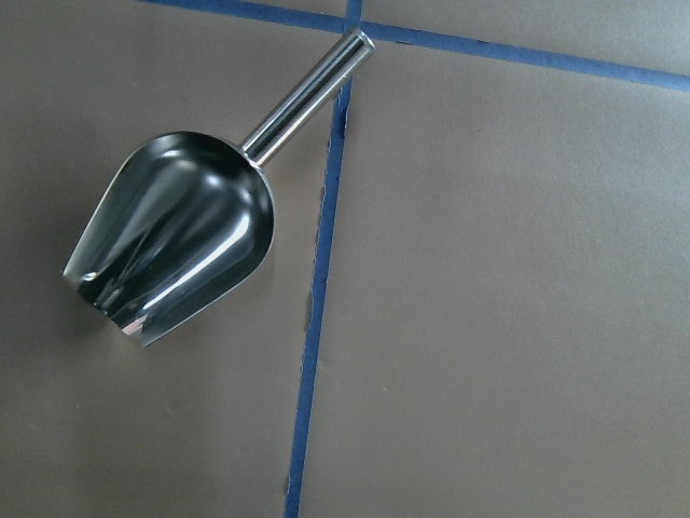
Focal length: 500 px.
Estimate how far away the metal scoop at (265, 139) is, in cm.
30.9
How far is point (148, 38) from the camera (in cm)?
31.5
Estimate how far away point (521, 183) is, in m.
0.349
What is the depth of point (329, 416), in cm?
35.7
